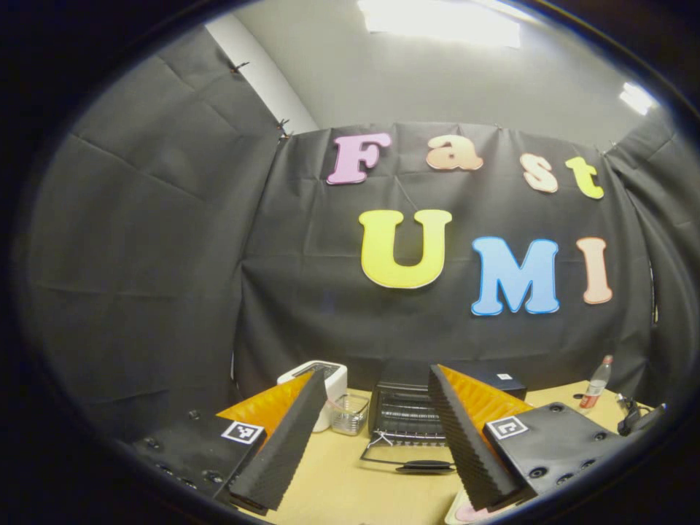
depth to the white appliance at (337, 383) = 55.5 cm
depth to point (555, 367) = 54.2 cm
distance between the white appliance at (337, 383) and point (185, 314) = 55.9 cm
